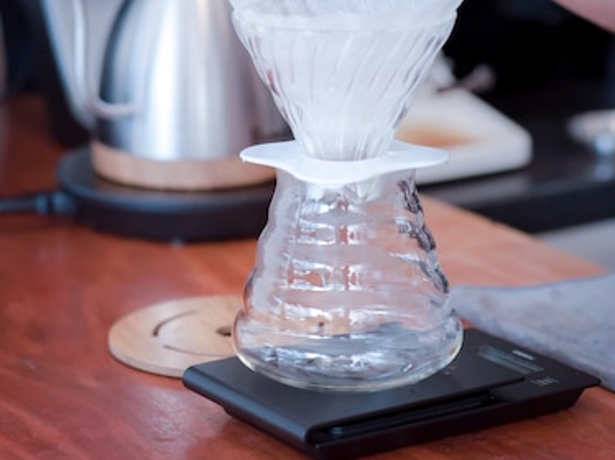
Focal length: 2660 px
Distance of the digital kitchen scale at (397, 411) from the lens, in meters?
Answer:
1.222 m.
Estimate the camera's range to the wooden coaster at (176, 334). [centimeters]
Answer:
138.2 cm.
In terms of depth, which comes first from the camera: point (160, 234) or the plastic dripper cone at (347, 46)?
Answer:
The plastic dripper cone at (347, 46).
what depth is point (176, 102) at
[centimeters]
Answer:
157.8 cm.
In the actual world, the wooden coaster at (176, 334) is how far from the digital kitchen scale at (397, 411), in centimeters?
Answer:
19.5 cm.
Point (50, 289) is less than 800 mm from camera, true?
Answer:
No.
